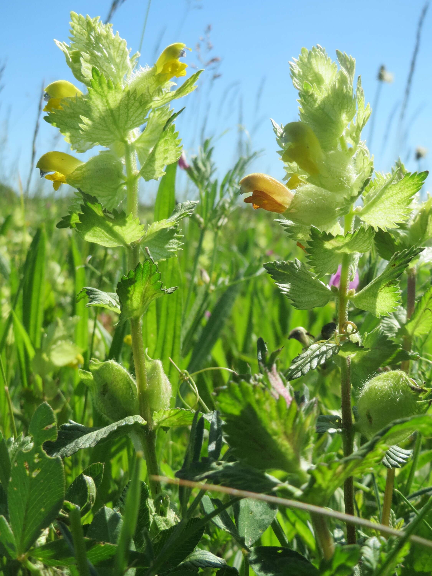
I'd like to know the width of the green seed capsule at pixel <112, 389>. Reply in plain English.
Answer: The real-world width of the green seed capsule at pixel <112, 389> is close to 0.5 in.
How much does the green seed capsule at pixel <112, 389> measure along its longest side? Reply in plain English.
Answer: The longest measurement of the green seed capsule at pixel <112, 389> is around 0.7 in.
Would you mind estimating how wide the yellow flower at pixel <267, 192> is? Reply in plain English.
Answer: To grasp the yellow flower at pixel <267, 192>, the gripper must open about 0.3 in.
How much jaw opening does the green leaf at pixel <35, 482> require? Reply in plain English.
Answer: The green leaf at pixel <35, 482> has a width of 0.5 in.
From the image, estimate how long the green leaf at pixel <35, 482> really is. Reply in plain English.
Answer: The actual length of the green leaf at pixel <35, 482> is close to 1.2 in.
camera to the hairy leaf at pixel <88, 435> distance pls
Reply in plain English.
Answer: The hairy leaf at pixel <88, 435> lies at roughly 6.1 in from the camera.
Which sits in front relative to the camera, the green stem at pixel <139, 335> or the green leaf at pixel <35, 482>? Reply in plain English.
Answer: Between the green stem at pixel <139, 335> and the green leaf at pixel <35, 482>, the one closer to the camera is the green leaf.
